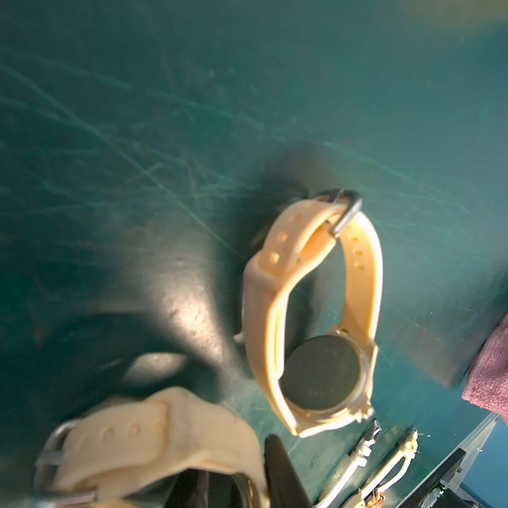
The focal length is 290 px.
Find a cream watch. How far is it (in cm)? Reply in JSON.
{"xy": [317, 221], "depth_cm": 7.4}
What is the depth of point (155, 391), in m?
0.087
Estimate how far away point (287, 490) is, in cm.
7.1
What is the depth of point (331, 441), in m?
0.173
